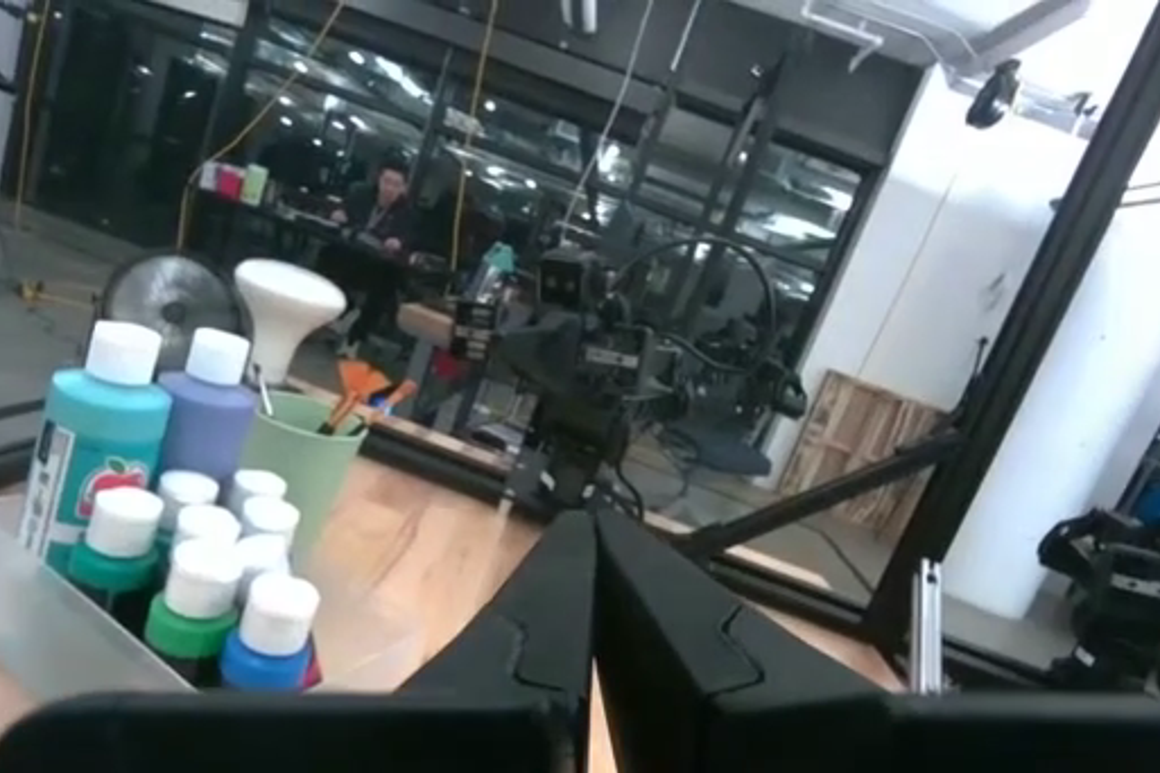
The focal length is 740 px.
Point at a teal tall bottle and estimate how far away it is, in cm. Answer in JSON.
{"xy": [105, 428], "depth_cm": 31.5}
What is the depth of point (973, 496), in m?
0.731
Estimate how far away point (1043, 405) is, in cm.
362.4
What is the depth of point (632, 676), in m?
0.081
